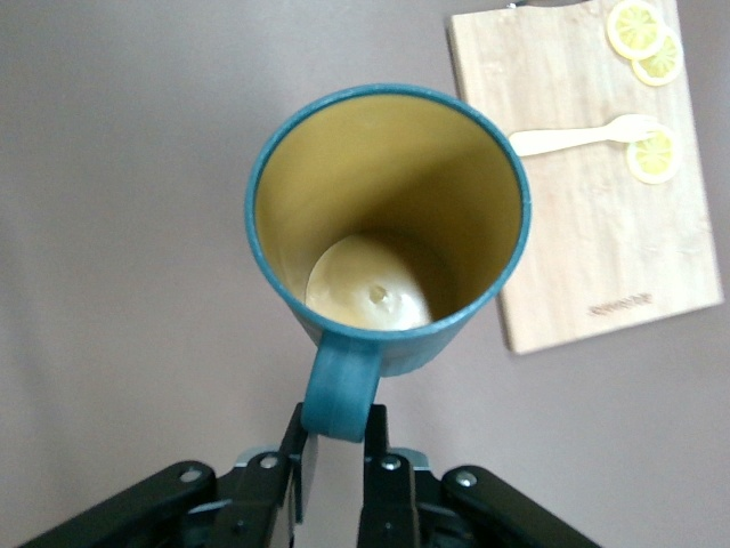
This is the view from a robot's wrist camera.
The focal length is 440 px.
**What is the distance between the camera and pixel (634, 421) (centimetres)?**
46.9 centimetres

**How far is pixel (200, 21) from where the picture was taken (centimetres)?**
39.1 centimetres

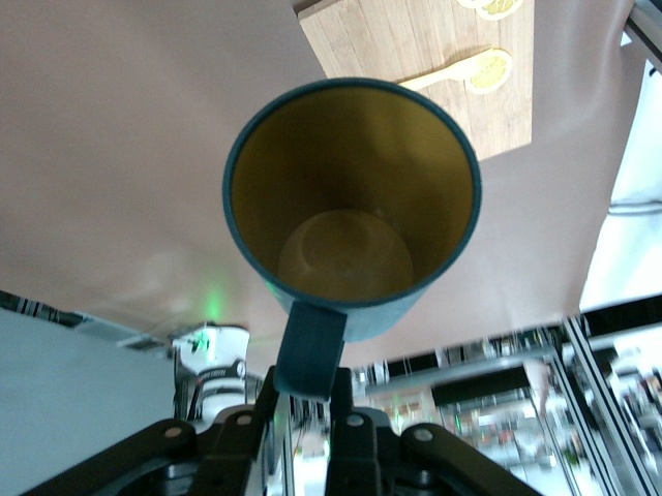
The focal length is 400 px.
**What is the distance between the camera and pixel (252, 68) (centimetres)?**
47.4 centimetres

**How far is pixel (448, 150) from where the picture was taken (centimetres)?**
12.9 centimetres

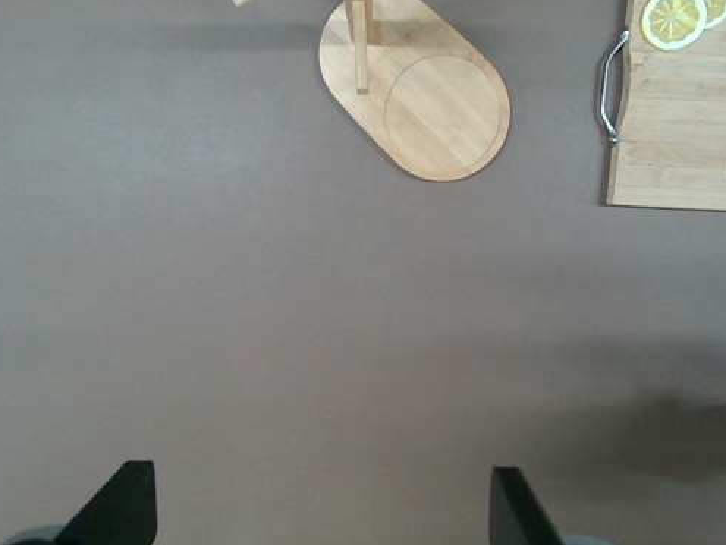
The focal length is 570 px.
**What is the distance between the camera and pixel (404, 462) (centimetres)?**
64.8 centimetres

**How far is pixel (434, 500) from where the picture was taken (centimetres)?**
65.4 centimetres

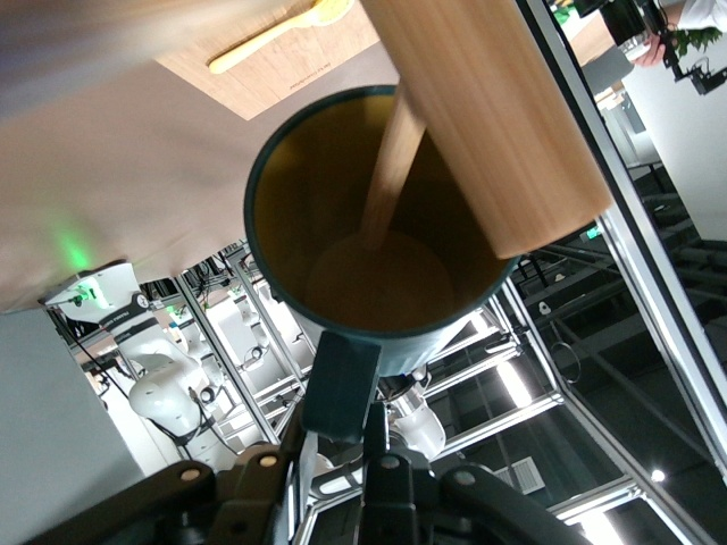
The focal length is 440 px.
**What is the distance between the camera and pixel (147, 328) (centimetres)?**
112.9 centimetres

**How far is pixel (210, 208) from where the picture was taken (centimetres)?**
111.2 centimetres

